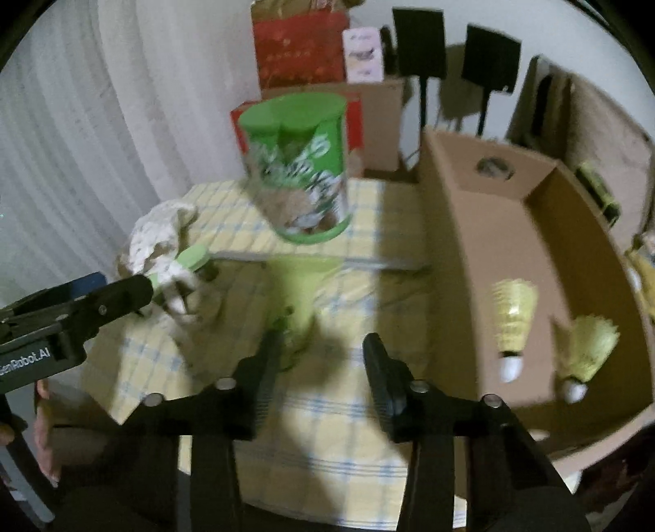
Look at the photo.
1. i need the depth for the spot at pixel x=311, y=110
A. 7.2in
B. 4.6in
A. 7.2in
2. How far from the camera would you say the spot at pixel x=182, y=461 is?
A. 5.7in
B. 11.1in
A. 5.7in
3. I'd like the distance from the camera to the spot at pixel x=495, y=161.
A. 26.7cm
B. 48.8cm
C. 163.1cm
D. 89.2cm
A. 26.7cm
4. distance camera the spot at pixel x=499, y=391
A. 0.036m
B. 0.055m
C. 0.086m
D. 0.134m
C. 0.086m
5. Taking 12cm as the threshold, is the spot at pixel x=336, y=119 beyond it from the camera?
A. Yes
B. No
A. Yes
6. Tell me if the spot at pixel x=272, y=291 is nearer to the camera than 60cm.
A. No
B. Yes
B. Yes
